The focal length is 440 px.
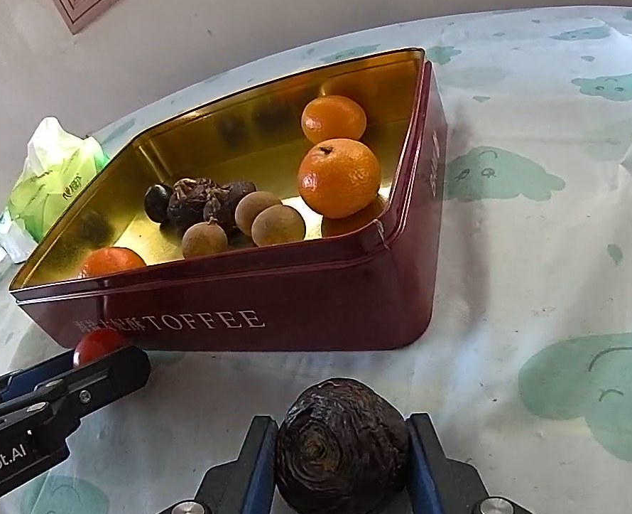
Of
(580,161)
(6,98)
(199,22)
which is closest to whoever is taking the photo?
(580,161)

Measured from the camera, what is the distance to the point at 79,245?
0.896ft

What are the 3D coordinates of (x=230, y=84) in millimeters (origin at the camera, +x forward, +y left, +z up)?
(532, 111, 226)

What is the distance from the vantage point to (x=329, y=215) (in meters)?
0.21

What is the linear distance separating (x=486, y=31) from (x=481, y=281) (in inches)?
13.50

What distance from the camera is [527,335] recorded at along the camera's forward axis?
12.7 cm

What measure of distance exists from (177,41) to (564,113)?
2.396ft

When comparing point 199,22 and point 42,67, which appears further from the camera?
point 42,67

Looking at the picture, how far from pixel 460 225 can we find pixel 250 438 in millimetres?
124

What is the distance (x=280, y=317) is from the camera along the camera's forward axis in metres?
0.15

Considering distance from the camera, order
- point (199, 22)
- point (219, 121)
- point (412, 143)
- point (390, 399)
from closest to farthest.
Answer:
point (390, 399) < point (412, 143) < point (219, 121) < point (199, 22)

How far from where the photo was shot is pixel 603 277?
0.13m

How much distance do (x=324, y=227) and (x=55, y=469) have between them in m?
0.18

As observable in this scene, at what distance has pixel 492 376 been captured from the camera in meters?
0.12

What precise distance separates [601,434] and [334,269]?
92 millimetres

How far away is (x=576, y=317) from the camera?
0.12 metres

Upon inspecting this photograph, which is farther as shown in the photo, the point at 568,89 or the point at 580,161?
the point at 568,89

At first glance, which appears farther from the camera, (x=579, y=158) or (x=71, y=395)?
(x=579, y=158)

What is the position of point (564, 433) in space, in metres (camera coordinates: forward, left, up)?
(0.101, -0.070, -0.048)

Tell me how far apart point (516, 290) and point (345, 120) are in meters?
0.15

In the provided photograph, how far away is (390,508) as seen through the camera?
105 millimetres

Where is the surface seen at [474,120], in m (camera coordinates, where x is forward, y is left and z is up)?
(0.242, -0.093, 0.084)

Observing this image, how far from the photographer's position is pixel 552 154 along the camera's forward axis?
194 millimetres
